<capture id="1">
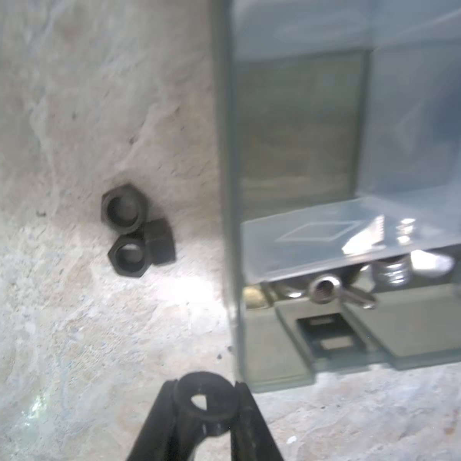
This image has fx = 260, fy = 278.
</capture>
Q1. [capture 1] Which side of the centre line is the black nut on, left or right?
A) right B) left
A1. B) left

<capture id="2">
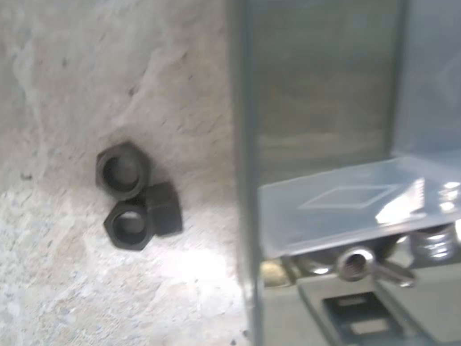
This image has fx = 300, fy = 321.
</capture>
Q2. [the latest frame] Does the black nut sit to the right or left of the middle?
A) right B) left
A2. B) left

